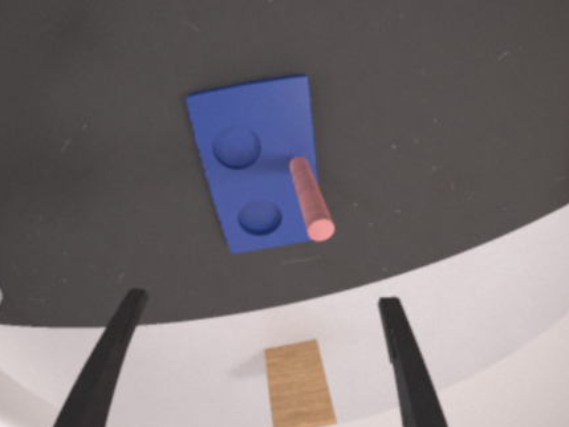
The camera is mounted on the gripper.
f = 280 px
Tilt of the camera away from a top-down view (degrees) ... 36°
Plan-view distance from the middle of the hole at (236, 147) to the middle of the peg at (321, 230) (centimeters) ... 4.0 cm
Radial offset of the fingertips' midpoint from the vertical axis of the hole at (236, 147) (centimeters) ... 2.0 cm
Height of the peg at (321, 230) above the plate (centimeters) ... 6.6 cm
